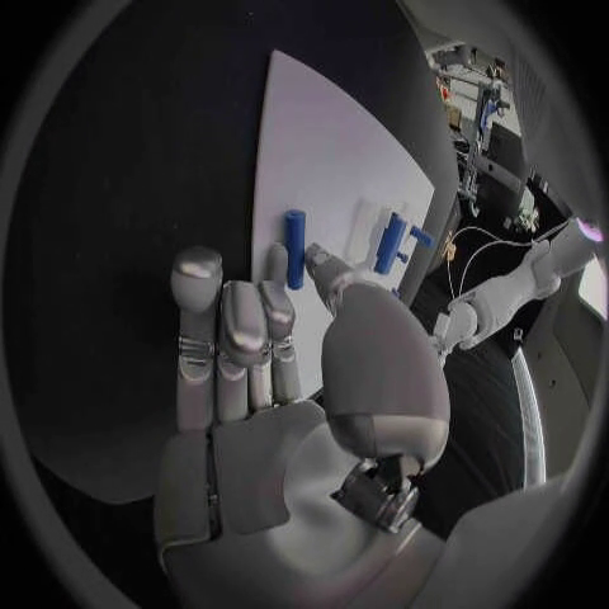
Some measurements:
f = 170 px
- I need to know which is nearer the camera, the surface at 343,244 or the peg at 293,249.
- the peg at 293,249
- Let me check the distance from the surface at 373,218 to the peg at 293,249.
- 119 mm
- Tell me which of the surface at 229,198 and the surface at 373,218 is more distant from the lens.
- the surface at 373,218
